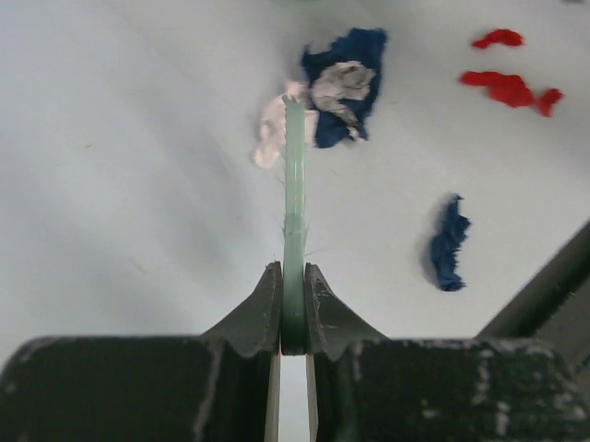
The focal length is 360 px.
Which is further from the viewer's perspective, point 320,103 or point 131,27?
point 131,27

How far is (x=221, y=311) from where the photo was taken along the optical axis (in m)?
0.390

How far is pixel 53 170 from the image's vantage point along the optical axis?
1.302ft

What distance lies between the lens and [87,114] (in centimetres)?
40.1

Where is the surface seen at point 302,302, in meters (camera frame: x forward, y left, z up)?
(0.121, -0.002, -0.026)

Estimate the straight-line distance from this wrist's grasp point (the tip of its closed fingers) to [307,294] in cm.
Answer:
3.5

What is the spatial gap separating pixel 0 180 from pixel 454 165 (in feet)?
1.661

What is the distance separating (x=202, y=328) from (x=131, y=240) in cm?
12.3

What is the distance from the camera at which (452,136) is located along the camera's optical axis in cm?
40.4

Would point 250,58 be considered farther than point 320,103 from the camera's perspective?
Yes

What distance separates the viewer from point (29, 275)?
1.278 ft

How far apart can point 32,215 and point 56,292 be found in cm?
8.9

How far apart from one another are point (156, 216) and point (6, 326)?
19.9 cm

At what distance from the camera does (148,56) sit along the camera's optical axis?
1.331 ft

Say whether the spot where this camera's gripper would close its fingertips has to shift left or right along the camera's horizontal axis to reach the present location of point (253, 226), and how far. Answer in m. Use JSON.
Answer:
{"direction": "left", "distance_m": 0.048}

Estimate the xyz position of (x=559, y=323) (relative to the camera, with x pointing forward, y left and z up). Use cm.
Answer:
(39.2, -28.7, -11.0)

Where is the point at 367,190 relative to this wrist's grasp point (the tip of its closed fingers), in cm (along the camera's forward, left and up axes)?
(25.0, -7.8, 5.5)

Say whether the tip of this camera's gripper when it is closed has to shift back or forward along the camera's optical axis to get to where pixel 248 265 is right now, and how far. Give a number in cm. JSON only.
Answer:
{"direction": "forward", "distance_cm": 24.3}

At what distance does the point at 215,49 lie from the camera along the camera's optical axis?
1.335 feet

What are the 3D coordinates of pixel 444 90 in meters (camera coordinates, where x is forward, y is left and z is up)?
(0.406, -0.167, 0.151)

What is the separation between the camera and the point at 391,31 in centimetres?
41.0

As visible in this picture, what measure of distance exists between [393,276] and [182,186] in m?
0.253

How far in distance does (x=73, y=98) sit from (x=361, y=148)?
32.9 centimetres

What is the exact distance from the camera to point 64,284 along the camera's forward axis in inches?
15.33

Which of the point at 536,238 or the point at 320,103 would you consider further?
the point at 536,238
